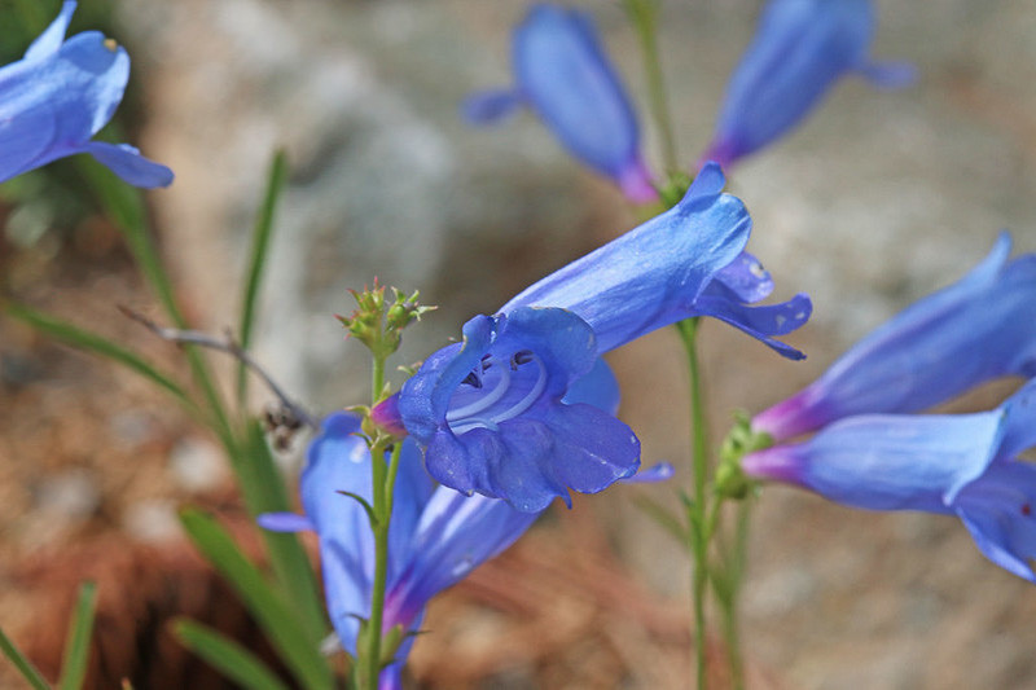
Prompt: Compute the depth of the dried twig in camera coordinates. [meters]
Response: The scene depth at the dried twig is 0.163 m.

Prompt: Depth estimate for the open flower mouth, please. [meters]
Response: The z-distance from the camera to the open flower mouth is 0.119 m.

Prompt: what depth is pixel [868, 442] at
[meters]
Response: The camera's distance to pixel [868, 442] comes out to 0.152 m.

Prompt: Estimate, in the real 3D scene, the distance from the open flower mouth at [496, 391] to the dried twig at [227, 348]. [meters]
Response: The vector from the open flower mouth at [496, 391] to the dried twig at [227, 348] has a length of 0.052 m.

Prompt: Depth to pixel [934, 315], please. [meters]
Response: The camera is separated from pixel [934, 315] by 0.163 m.

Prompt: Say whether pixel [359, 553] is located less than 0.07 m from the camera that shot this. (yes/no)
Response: no

